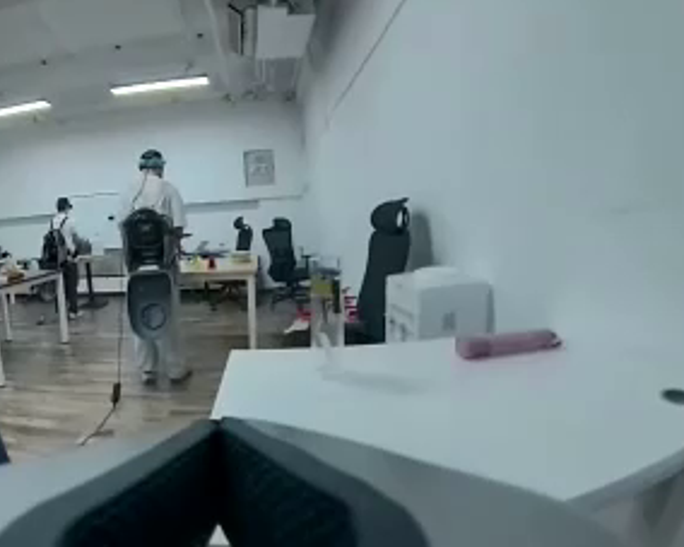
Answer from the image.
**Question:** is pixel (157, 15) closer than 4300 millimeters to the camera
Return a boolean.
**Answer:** True

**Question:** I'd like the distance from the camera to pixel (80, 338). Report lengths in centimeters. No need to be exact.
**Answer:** 290 centimeters

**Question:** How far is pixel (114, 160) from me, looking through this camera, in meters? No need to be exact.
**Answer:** 4.09 meters

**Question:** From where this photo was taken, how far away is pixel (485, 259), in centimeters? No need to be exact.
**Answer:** 137 centimeters

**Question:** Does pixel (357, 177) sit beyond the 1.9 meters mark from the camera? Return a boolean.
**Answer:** True

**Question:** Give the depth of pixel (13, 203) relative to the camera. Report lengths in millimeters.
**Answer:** 3710 millimeters

